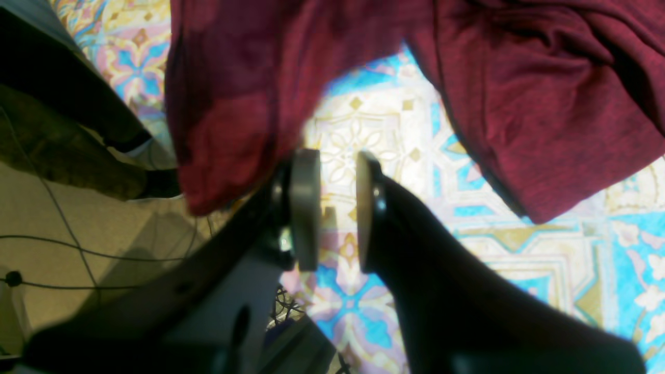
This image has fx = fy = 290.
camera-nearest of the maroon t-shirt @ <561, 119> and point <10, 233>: the maroon t-shirt @ <561, 119>
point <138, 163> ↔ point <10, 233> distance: 71.2cm
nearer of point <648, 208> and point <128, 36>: point <648, 208>
